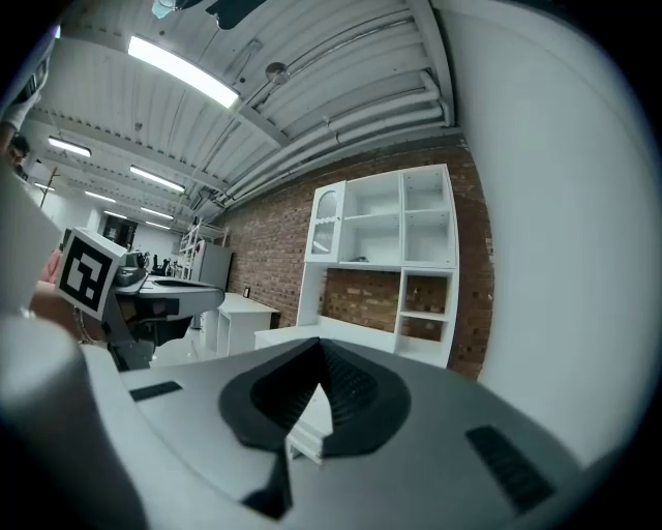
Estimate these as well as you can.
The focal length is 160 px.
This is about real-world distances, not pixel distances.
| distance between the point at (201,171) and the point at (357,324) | 3.57 metres. |
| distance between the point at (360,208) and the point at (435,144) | 0.99 metres. |
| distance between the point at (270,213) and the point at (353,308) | 1.78 metres. |
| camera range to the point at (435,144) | 1.06 metres. |
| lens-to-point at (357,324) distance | 1.20 metres. |
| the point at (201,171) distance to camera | 2.21 metres. |
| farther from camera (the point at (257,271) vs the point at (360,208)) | The point at (257,271). |
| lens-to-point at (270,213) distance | 2.17 metres. |
